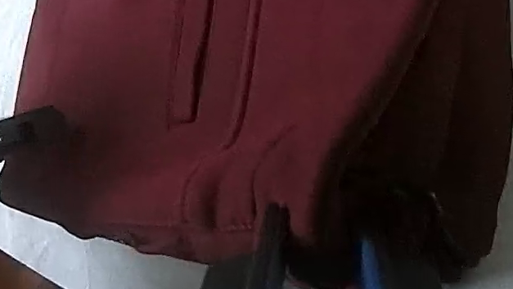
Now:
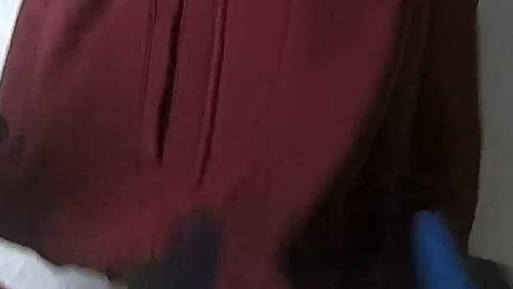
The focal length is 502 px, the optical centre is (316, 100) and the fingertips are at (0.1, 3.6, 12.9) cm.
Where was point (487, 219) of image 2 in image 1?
out of view
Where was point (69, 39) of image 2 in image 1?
out of view
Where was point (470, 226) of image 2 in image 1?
[500, 192]
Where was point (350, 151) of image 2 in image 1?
[388, 106]
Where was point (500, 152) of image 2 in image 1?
out of view
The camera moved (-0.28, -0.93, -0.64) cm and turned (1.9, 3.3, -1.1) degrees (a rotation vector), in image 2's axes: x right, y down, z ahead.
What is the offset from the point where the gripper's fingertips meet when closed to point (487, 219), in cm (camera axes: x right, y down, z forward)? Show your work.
Same point in image 1: out of view, so can't triangulate
Depth ≈ 18.3 cm
Right of the camera ≈ 6.6 cm
Down from the camera ≈ 4.6 cm
Offset = (right, down, depth) - fingertips = (6.6, 4.6, 18.3) - (0.1, 3.6, 12.9) = (6.5, 1.0, 5.4) cm
Between the fingers? no
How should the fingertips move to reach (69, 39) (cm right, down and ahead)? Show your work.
Same point in image 1: out of view, so can't triangulate
Depth ≈ 25.3 cm
Right of the camera ≈ -13.7 cm
Down from the camera ≈ -3.4 cm
Offset = (right, down, depth) - fingertips = (-13.7, -3.4, 25.3) - (0.1, 3.6, 12.9) = (-13.8, -7.0, 12.4) cm
Between the fingers? no
